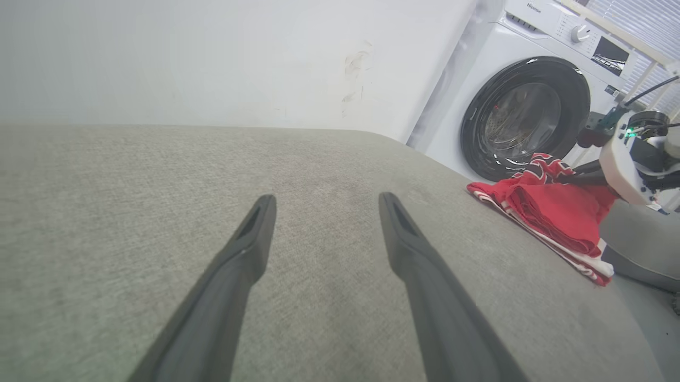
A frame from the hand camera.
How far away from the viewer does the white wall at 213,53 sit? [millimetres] The camera is 433 mm from the white wall at 213,53.
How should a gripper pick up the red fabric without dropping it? Pinch a thick fold and lift slowly.
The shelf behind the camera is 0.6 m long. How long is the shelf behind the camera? 0.6 m
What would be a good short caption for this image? A robot's-eye view of laundry day.
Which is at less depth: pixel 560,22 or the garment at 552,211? Should be the garment at 552,211.
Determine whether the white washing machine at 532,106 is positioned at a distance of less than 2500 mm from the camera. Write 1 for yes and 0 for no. 1
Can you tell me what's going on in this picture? Two dark gripper fingers reach over a grey surface while another robot arm at the right is at a bundle of red and white fabric, with a front-loading machine behind.
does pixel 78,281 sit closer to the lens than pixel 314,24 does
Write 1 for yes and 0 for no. 1
